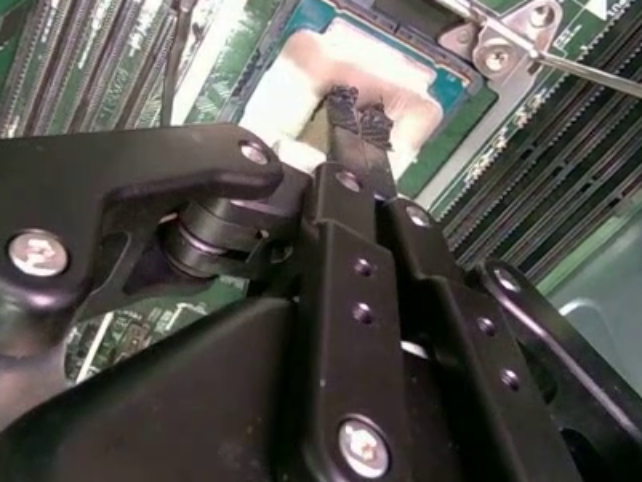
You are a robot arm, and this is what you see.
Depth reading at the point at (x=109, y=69)? I need it in m.
0.151 m
What's the camera's distance to the small square silvery-grey cpu at pixel (x=280, y=96)? I need it in m.
0.151 m
Tell me the distance from the viewpoint to the point at (x=445, y=285). I need it in m.
0.102 m
What's the depth of the point at (x=513, y=76) in this frame? I need it in m.
0.153 m
Determine whether the point at (x=98, y=469) is positioned farther from the camera than the point at (x=585, y=92). Reply YES or NO.
NO
